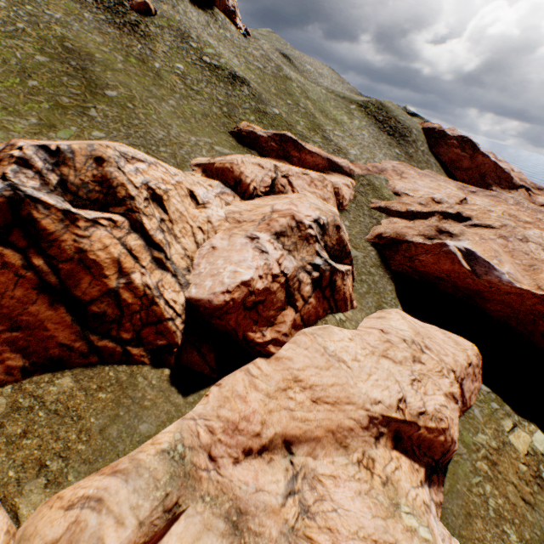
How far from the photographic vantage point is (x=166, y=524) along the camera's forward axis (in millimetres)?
10859

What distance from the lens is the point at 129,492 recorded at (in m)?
10.7

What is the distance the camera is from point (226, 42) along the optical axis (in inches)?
1918

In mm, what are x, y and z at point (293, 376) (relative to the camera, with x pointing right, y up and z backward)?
(1300, -6245, -16312)

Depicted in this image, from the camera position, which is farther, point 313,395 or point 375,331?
point 375,331

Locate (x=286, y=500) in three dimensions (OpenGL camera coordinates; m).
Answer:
(0.65, -10.55, -12.58)

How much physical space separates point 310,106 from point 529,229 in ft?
136

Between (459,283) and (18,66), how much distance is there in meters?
47.6

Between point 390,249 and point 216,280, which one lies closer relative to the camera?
point 216,280

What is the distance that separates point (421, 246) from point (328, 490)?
23.9 m

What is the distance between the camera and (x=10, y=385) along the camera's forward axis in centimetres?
1255

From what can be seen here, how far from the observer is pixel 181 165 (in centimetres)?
2627

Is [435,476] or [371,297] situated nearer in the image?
[435,476]

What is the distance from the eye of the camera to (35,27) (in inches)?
1158

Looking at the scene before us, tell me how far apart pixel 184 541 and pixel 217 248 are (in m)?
15.3

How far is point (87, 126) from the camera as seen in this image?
954 inches

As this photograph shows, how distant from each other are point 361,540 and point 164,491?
856cm

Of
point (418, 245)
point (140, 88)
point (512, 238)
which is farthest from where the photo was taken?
point (512, 238)

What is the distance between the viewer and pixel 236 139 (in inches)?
1374

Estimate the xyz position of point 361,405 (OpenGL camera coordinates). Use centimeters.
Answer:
(538, -804, -1633)

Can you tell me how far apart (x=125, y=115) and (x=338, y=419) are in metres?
32.4

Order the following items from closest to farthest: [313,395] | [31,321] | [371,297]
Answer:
1. [31,321]
2. [313,395]
3. [371,297]

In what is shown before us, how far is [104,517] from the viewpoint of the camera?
9.90 m
